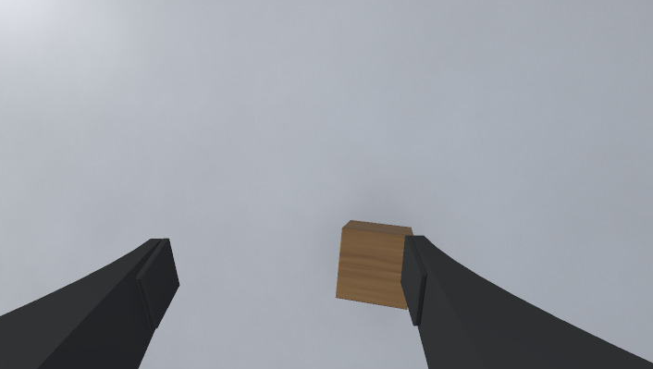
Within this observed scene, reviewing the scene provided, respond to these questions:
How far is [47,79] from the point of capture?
0.205 m

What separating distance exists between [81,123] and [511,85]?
0.744 ft

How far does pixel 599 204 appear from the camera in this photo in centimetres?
15.3

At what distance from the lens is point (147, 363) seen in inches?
7.71

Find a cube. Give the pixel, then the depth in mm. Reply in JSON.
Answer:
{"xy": [372, 264], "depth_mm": 143}

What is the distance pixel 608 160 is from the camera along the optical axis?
152 mm

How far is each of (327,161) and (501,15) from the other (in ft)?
0.334

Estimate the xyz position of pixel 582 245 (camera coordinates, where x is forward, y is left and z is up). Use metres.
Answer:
(0.155, -0.109, -0.026)

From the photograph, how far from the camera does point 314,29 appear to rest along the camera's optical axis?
0.571ft

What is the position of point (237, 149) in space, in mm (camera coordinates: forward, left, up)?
(183, 46, 18)

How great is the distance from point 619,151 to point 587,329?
0.251ft

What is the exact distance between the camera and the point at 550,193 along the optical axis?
0.156m

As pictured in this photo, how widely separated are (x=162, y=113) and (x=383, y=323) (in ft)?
0.516

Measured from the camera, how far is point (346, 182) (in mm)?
173

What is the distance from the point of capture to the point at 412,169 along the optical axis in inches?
6.57
